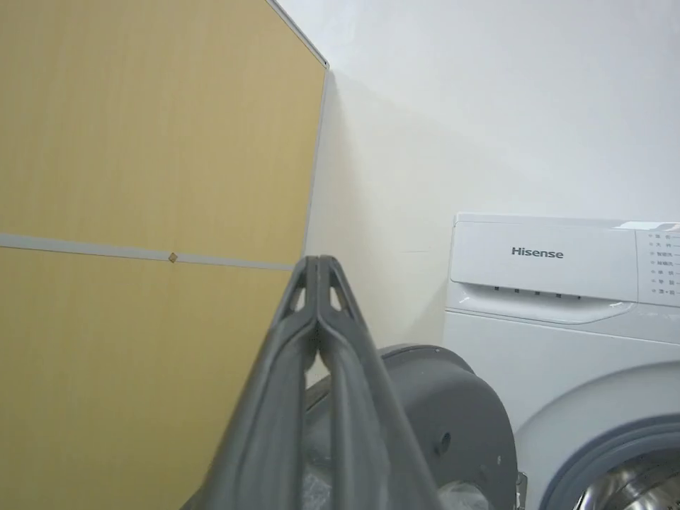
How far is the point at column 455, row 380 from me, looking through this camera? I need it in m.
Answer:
0.215
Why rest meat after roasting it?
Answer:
Resting lets the juices settle back through the meat so it stays moist when cut.
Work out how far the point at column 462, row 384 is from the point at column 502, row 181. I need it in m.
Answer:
0.804
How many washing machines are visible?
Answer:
There is one washing machine.
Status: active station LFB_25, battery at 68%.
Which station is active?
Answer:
Station LFB_25.
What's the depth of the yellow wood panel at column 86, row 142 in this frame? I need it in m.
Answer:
0.493
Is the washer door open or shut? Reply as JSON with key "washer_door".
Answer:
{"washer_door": "open"}
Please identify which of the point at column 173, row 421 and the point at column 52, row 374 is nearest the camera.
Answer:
point at column 52, row 374
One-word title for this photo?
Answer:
Laundry
